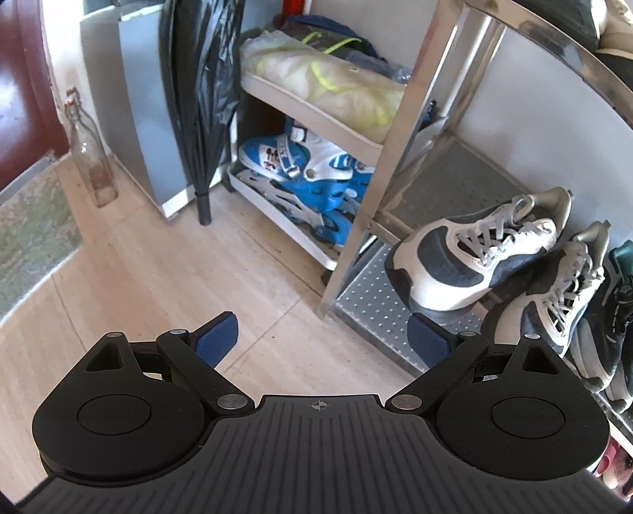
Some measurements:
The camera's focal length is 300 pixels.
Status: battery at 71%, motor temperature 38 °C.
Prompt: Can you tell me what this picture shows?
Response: A black gripper with blue pads on its fingertips faces shelves of shoes, with a dark umbrella and a clear glass bottle standing nearby on a pale tiled floor.

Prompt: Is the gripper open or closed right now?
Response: It is open.

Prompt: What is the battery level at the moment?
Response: The battery is at 71%.

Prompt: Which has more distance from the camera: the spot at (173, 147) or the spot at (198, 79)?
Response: the spot at (173, 147)

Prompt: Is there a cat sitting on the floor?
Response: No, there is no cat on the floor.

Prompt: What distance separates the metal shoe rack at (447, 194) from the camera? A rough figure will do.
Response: 388 mm

